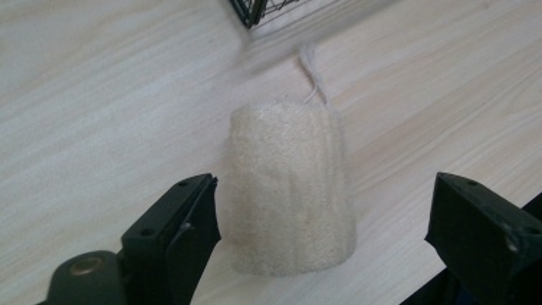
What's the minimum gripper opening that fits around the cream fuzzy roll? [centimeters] roughly 5.5 cm
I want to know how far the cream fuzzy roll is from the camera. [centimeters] roughly 13.5 cm
